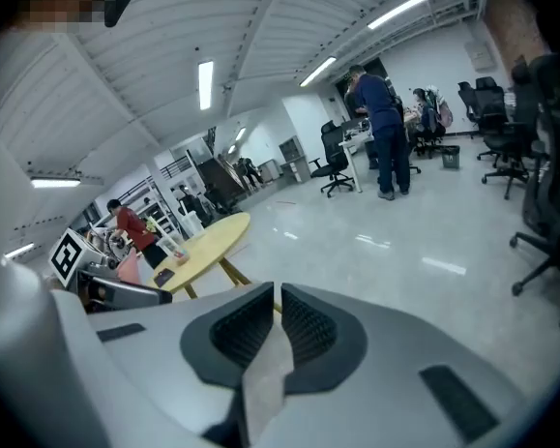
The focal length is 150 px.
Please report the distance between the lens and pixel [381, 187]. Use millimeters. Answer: 1414 mm
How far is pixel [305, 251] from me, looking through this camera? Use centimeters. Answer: 139.1 cm
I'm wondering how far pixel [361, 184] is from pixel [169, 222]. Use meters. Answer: 4.012 m
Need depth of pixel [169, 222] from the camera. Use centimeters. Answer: 295.4 cm
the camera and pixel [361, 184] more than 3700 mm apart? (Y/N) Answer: N
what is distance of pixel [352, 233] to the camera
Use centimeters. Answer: 127.7 cm
